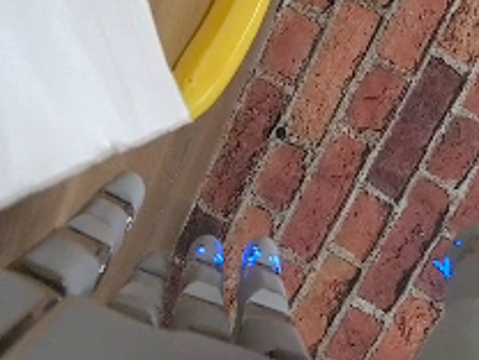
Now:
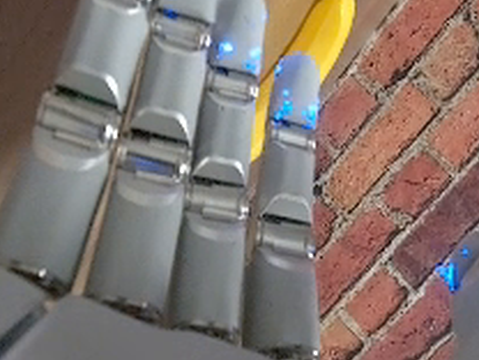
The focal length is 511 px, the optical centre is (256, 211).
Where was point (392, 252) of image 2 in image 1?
[368, 172]
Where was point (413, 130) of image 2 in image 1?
[361, 45]
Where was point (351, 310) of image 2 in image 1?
[341, 241]
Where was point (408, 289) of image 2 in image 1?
[391, 203]
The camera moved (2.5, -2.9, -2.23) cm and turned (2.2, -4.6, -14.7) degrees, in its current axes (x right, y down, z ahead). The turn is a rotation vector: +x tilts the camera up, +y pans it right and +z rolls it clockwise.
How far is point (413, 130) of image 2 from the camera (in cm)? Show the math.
In image 1: (361, 45)
Lens distortion: small, but non-square pixels can throw off triangulation
Estimated depth ≈ 72.0 cm
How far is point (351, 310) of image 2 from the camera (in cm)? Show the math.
In image 1: (341, 241)
Lens distortion: small, but non-square pixels can throw off triangulation
Estimated depth ≈ 77.1 cm
